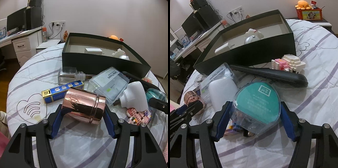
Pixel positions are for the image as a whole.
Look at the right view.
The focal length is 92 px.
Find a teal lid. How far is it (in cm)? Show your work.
Position in the image: (257, 102)
Endpoints: (240, 89), (280, 112)
Size in pixels = sqrt((280 - 240)**2 + (112 - 89)**2) = 46 px
Real size ~ 5.1 cm
Depth = focal length * real size / size in pixels = 92 * 5.1 / 46 = 10.2 cm
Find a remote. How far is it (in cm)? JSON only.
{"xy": [271, 75], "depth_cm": 11.4}
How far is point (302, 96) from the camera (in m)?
0.119
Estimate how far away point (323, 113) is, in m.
0.091
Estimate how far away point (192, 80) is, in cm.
29.9
